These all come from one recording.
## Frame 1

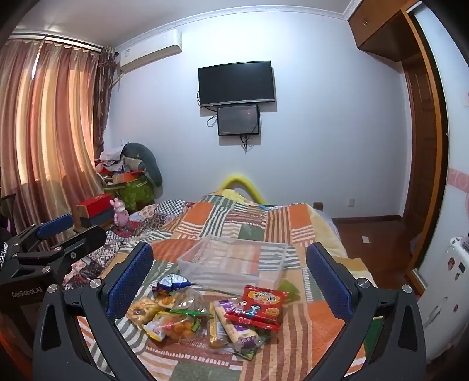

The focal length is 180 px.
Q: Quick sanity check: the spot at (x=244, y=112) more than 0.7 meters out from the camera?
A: yes
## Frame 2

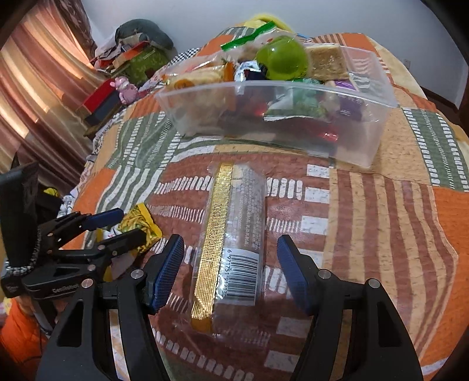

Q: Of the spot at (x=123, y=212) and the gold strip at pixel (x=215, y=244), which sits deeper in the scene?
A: the spot at (x=123, y=212)
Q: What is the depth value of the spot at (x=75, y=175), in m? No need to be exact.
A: 1.2 meters
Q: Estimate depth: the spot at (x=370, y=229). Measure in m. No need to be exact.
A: 0.1 meters
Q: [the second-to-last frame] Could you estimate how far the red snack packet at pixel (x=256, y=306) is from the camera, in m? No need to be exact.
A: 0.3 meters
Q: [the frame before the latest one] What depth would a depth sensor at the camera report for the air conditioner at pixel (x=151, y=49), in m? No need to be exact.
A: 1.4 meters
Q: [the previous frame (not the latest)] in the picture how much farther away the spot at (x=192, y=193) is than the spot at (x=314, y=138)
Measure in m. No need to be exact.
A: 0.4 meters
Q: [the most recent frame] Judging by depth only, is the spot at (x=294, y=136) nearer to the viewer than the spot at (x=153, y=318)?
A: no
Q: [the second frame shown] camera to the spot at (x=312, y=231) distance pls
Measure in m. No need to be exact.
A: 0.1 meters
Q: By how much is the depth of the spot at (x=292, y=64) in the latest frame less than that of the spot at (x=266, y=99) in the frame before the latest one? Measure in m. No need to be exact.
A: 1.4 meters
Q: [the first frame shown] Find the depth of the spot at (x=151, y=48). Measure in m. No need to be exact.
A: 1.4 meters
